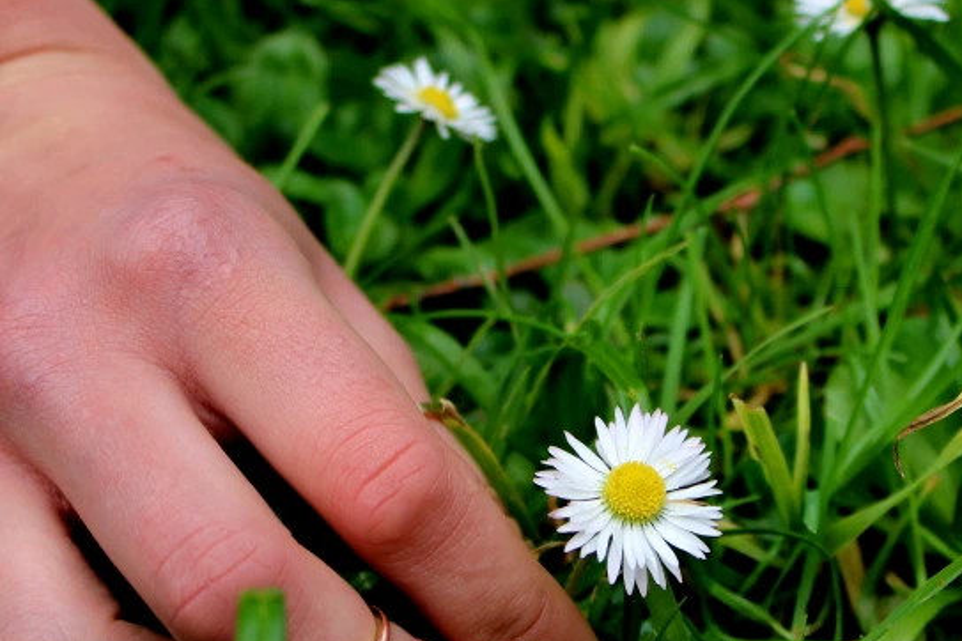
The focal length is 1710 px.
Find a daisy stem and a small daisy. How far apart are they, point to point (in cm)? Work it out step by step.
Daisy stem: at (884, 128), depth ≈ 30.5 cm
Small daisy: at (635, 496), depth ≈ 23.8 cm
Gap in the image plane ≈ 8.3 cm
Depth gap = 30.5 − 23.8 = 6.7 cm
Distance = √(gap in the image plane² + depth gap²) = √(8.3² + 6.7²) = 10.7 cm
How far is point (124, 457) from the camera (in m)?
0.24
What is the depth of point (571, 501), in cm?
24.3
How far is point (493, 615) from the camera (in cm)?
24.5
